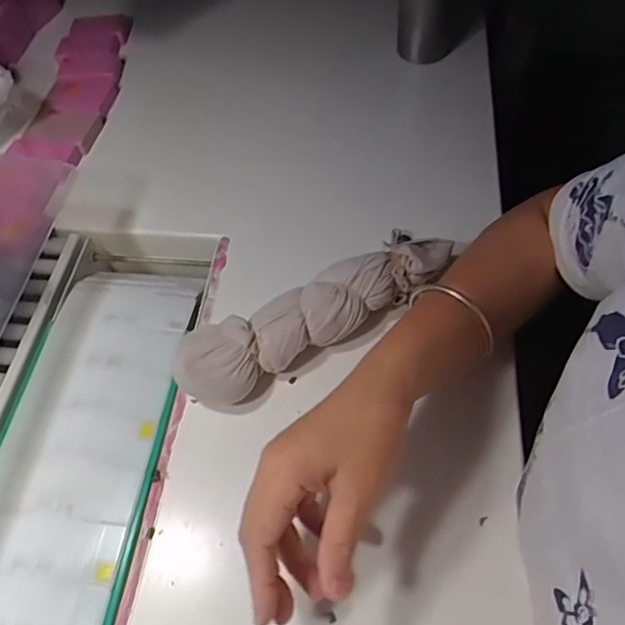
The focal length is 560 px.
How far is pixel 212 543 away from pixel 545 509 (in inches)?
8.35

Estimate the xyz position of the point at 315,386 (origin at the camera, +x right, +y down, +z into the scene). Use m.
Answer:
(0.003, 0.057, 0.440)

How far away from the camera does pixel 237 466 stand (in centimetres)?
41.0

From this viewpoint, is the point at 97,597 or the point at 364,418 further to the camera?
the point at 97,597

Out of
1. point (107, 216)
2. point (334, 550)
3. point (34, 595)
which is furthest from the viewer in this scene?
point (107, 216)

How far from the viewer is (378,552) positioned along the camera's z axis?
14.60 inches

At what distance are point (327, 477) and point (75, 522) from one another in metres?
0.20

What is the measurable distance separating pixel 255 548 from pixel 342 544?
0.152 feet

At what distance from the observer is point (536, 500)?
12.94 inches

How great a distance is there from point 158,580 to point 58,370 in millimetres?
183

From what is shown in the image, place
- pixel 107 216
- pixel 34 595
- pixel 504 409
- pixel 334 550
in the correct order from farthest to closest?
pixel 107 216 → pixel 504 409 → pixel 34 595 → pixel 334 550

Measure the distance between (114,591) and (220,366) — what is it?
0.522 feet

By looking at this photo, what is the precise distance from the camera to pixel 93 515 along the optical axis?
385mm

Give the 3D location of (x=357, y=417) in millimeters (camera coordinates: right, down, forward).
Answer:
(24, 56, 299)

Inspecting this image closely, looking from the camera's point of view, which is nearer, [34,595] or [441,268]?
[34,595]

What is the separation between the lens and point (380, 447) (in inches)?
11.81

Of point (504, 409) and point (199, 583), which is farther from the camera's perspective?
point (504, 409)

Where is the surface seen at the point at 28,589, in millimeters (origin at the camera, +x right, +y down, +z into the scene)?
(-182, 178, 361)

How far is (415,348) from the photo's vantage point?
0.34m

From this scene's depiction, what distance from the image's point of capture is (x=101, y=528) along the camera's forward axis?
0.38m

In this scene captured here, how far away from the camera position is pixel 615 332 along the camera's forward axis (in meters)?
0.29

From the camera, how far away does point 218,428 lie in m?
0.42

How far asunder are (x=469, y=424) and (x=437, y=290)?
0.10 meters
